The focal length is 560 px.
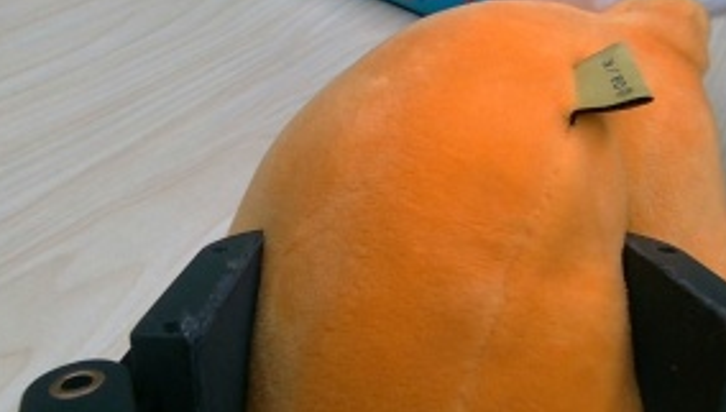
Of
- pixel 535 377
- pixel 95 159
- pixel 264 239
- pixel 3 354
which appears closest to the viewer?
pixel 535 377

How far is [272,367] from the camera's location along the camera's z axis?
3.25 inches

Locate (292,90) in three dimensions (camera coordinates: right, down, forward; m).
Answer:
(-0.033, -0.055, 0.271)

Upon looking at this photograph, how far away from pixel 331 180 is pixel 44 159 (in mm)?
187

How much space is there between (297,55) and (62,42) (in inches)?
4.56

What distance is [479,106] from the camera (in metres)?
0.09

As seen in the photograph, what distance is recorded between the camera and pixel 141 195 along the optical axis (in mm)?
216

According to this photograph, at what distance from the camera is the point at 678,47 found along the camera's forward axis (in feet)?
0.37

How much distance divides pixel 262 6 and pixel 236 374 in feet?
0.93

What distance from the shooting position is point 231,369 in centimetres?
7.9

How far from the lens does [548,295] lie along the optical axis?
77 mm

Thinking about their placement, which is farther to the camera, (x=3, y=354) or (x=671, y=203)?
(x=3, y=354)

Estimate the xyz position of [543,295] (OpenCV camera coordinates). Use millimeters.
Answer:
(25, 13, 77)

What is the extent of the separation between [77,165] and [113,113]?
0.111ft

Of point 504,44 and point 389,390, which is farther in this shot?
point 504,44

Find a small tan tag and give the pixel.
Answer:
(612, 83)

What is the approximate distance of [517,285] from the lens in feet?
0.25

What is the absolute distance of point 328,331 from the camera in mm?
78
